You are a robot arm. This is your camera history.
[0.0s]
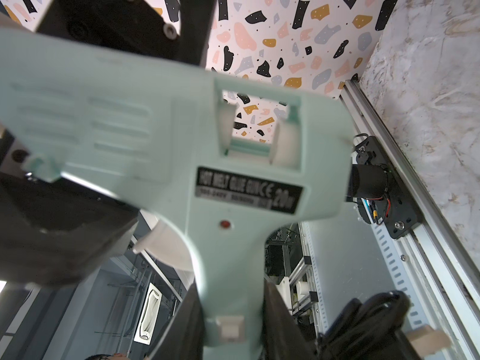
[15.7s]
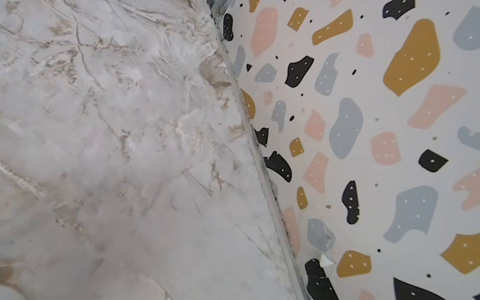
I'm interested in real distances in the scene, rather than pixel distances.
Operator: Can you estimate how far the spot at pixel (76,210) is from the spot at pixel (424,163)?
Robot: Just about 31.4 centimetres.
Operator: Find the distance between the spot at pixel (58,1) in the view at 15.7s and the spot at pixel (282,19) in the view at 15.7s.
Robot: I'd say 29.0 centimetres.
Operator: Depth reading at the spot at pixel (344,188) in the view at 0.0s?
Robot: Somewhere near 6.3 centimetres.
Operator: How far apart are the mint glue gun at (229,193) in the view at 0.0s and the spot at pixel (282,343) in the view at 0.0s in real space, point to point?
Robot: Roughly 4.6 centimetres in a straight line.
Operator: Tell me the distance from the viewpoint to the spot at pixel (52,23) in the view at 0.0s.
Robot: Its depth is about 7.9 centimetres.
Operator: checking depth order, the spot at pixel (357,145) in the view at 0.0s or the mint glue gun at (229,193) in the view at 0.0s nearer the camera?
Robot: Going with the mint glue gun at (229,193) in the view at 0.0s.
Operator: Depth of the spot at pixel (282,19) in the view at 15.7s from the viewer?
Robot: Close to 47.1 centimetres.
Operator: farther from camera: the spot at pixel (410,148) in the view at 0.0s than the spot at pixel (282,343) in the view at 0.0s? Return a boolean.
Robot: true
